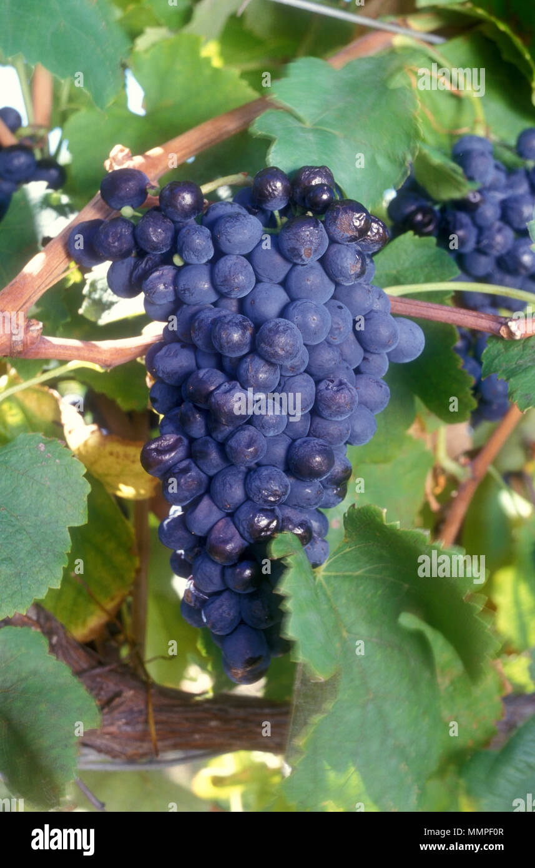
The yellowing leaf at pixel [108, 458] from the green grape leaf at pixel [383, 665], distance?
A: 6 inches B: 11 inches C: 3 inches

A

Please tell me how long the grape bunch at pixel [252, 374] is.
A: 3 inches B: 6 inches C: 26 inches D: 13 inches

B

